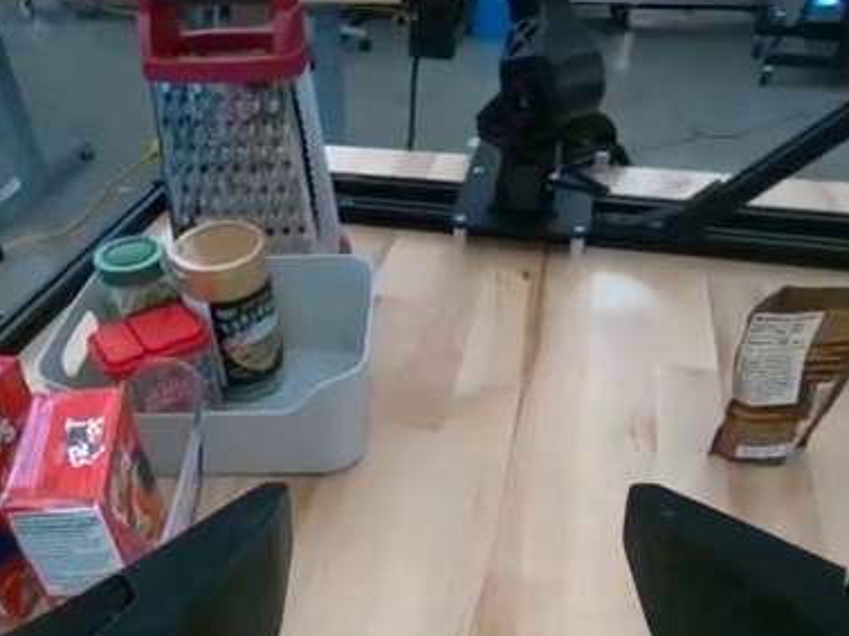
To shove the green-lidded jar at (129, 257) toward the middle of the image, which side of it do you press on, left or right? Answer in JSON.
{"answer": "left"}
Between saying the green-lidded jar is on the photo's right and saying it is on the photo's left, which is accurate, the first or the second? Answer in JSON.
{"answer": "the second"}
